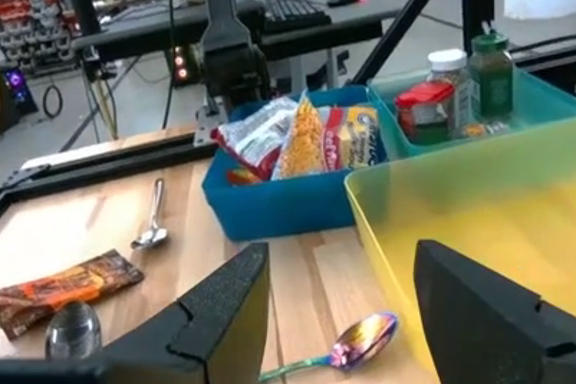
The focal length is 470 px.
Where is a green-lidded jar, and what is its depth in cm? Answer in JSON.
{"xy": [490, 61], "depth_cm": 57.8}
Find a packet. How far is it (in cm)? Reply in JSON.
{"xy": [28, 302], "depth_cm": 40.2}
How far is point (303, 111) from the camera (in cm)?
48.4
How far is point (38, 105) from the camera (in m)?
4.599
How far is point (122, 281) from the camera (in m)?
0.445
